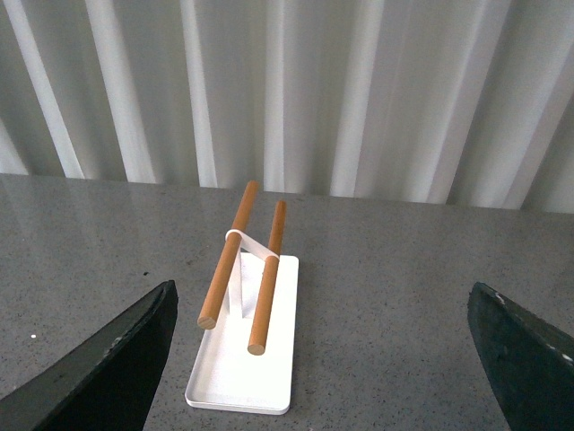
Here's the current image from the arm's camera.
* **depth to the point at (243, 217) (mm):** 386
* **more distant: the desktop at (395, 314) or the point at (116, 161):** point at (116, 161)
* **dist the point at (477, 329) to the desktop at (395, 314) (mm):** 389
* **farther item, the point at (536, 241) vs the point at (477, 329):** point at (536, 241)
* **closer to camera (the point at (174, 243) vs the point at (567, 127)):** point at (174, 243)
* **the point at (317, 75) range from camera (mm):** 619
* **line length the point at (174, 243) to the point at (567, 127) (mm):** 749
